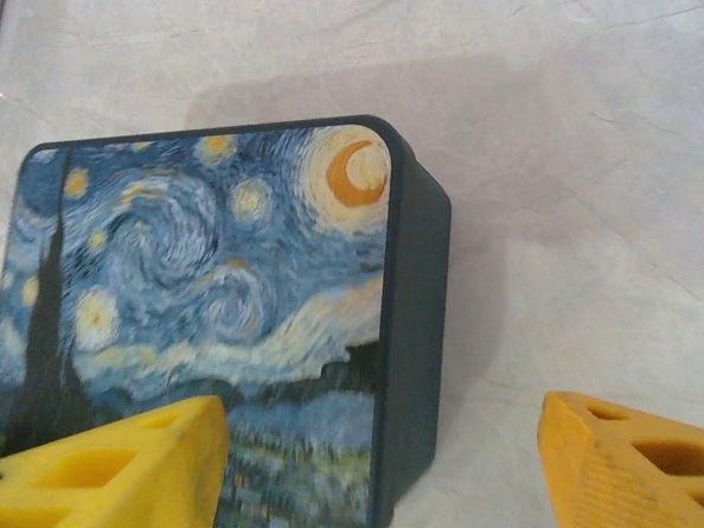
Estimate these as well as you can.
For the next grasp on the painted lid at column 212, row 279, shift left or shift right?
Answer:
left
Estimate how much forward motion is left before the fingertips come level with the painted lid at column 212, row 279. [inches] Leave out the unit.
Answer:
2.5
